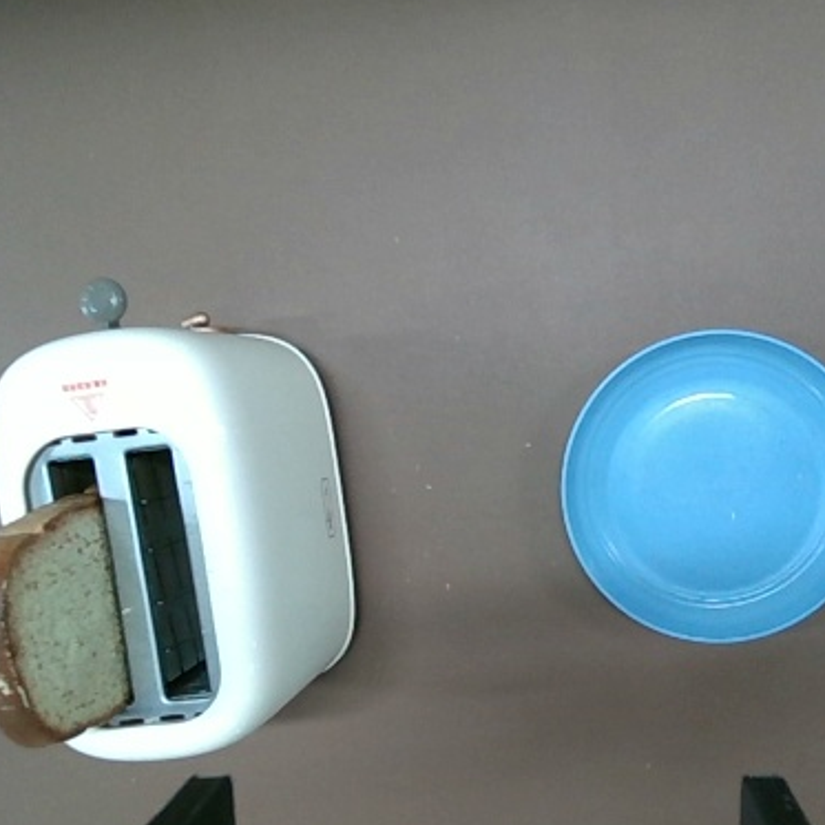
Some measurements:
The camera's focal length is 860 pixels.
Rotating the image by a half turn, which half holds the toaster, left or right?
Right.
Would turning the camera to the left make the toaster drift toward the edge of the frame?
No.
